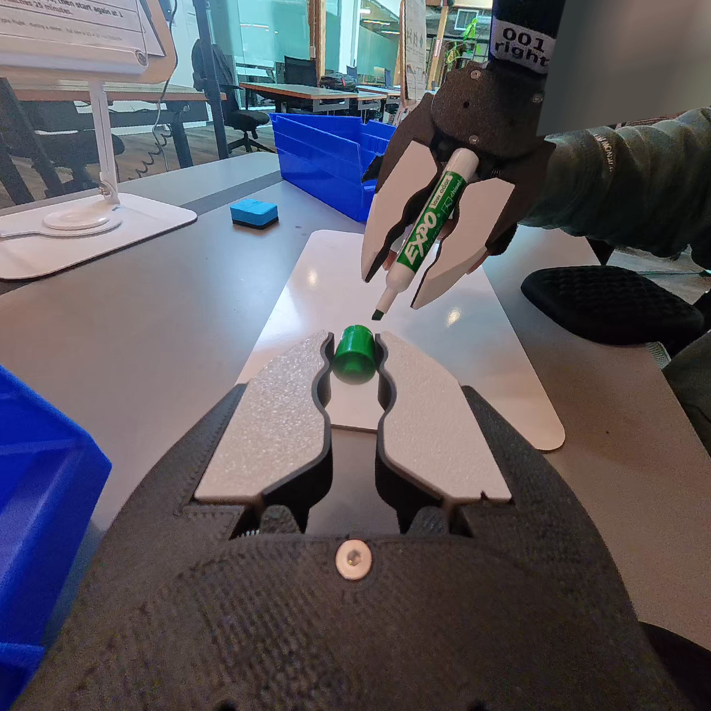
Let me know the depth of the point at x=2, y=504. I'd say 12.7 centimetres.
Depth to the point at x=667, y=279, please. Roughly 222.2 centimetres from the viewpoint.
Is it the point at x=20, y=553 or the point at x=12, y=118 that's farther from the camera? The point at x=12, y=118 is more distant.
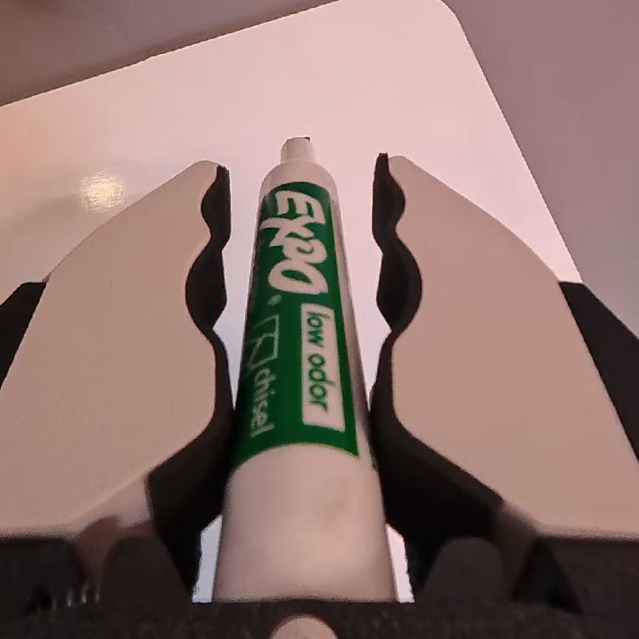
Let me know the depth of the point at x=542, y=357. I'd say 8.4 centimetres.
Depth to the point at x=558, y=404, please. Roughly 7.8 centimetres from the viewpoint.
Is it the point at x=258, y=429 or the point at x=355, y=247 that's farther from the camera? The point at x=355, y=247 is more distant.
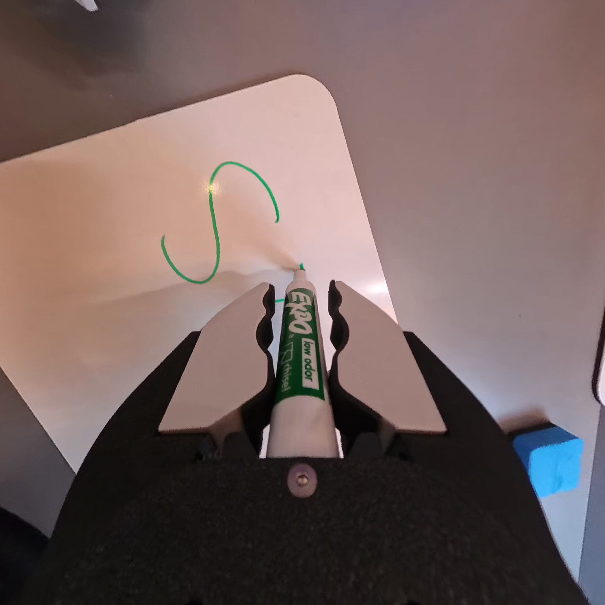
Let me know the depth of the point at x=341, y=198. I'd say 16.1 centimetres.
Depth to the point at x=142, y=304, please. Roughly 15.1 centimetres from the viewpoint.
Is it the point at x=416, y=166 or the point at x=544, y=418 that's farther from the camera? The point at x=544, y=418 is more distant.
